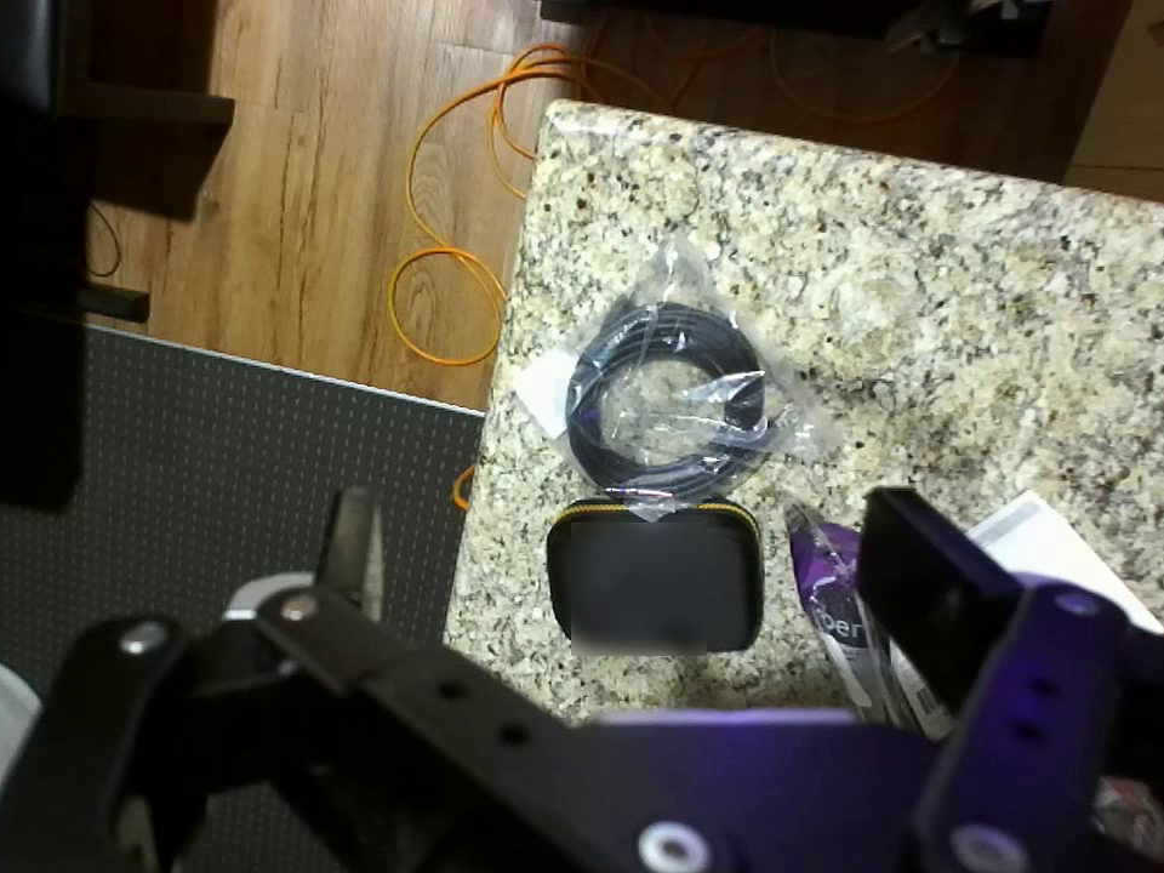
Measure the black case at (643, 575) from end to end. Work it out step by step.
Actual size ≈ 13.8 cm
Edge pixels: (548, 575), (763, 575)
Apparent size = 763 - 548 = 215 px
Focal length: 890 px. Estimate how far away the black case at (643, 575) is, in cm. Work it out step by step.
Distance = focal length × actual size / apparent size = 890 × 13.8 / 215 = 57.1 cm
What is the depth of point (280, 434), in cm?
162.7
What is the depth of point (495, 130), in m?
1.39
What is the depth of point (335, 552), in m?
0.13
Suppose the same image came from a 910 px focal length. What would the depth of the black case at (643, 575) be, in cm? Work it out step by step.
Distance = focal length × actual size / apparent size = 910 × 13.8 / 215 = 58.4 cm
